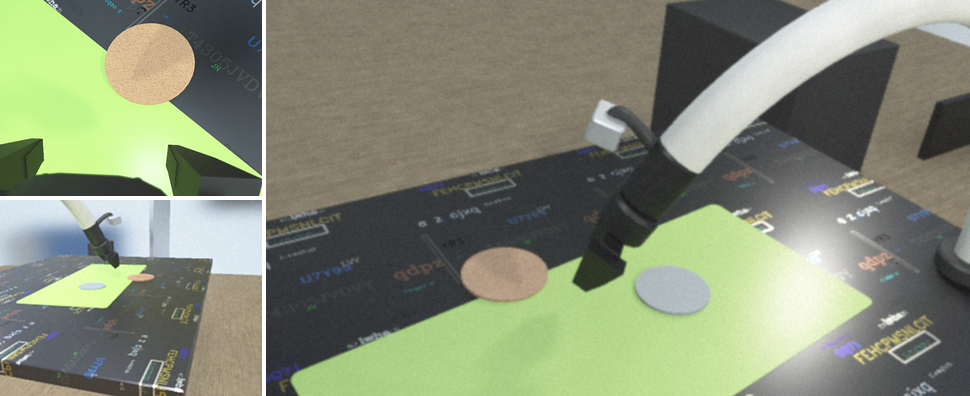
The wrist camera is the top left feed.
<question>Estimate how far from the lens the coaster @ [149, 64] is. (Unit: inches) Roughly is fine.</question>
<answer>~8 inches</answer>
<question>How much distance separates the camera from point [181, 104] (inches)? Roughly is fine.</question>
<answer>~8 inches</answer>
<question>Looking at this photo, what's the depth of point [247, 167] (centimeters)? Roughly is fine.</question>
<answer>~17 centimeters</answer>
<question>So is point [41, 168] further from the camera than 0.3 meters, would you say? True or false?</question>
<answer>False</answer>
